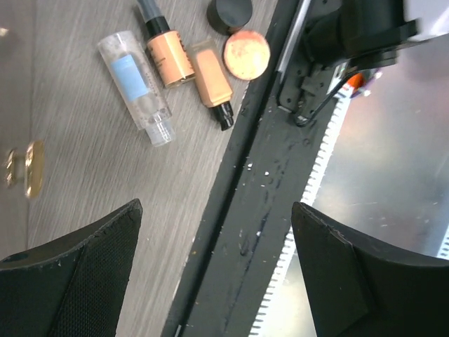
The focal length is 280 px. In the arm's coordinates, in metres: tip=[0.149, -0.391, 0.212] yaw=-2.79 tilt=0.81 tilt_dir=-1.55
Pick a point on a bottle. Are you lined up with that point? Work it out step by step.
Bottle: at (122, 53)
Spot straight below the gripper: (167, 165)
Gap right in the picture ≈ -0.046 m
Gap up in the picture ≈ 0.117 m
Picture right, in the arm's axes = (cos(yaw), sin(yaw)) = (cos(-2.79), sin(-2.79)) = (-0.939, -0.344)
Picture up, in the arm's axes = (-sin(yaw), cos(yaw)) = (0.344, -0.939)
Move = gap right × picture right + gap up × picture up = -0.046 × (-0.939, -0.344) + 0.117 × (0.344, -0.939) = (0.083, -0.094) m
Target = tip + move = (0.149, -0.391) + (0.083, -0.094) = (0.232, -0.485) m
Length of the move = √(0.083² + (-0.094)²) = 0.125 m
Lined up (within 0.02 m)? 0.125 ≥ 0.02, so no
